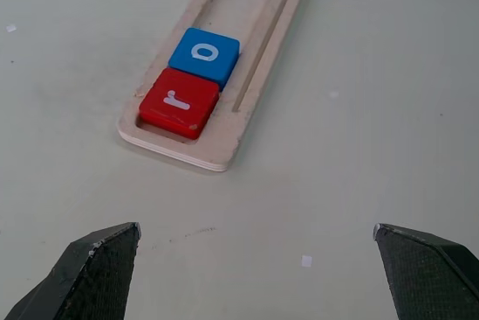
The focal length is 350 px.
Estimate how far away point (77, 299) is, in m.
0.064
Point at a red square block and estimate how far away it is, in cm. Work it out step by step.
Pixel: (181, 100)
Opposite edges: (149, 91), (210, 113)
Size in the image = sqrt((210 - 149)^2 + (113 - 91)^2) = 65 px
Physical size: about 3.3 cm
Depth = focal length * physical size / size in the image = 350 * 3.3 / 65 = 17.8 cm
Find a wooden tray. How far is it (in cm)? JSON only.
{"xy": [258, 22], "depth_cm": 20.0}
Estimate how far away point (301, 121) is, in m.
0.178
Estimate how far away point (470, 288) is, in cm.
6.4
